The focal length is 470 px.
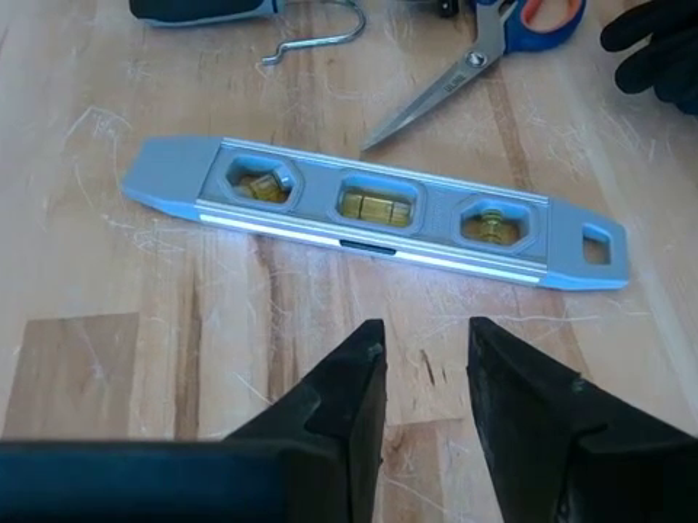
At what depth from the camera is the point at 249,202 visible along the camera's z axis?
208 millimetres

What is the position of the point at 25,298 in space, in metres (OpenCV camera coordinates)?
(-0.134, 0.015, 0.204)

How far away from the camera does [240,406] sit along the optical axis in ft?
0.60

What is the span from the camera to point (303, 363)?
0.19m

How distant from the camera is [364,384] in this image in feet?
0.23

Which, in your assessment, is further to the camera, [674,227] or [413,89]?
[413,89]

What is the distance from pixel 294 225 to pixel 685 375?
0.18 metres

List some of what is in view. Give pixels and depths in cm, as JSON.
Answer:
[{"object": "silver level", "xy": [377, 207], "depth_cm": 21.3}]

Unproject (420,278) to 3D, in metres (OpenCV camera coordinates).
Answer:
(0.032, 0.007, 0.208)

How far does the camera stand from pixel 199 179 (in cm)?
21.4

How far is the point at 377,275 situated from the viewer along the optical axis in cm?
20.9

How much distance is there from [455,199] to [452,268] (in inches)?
1.24

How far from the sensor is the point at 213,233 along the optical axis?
218 mm

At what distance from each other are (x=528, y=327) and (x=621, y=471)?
0.515ft

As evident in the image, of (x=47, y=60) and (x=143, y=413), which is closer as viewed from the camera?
(x=143, y=413)

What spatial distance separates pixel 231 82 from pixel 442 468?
0.719ft

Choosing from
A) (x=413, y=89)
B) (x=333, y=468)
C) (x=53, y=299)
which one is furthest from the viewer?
(x=413, y=89)

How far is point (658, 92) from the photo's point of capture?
0.751 feet
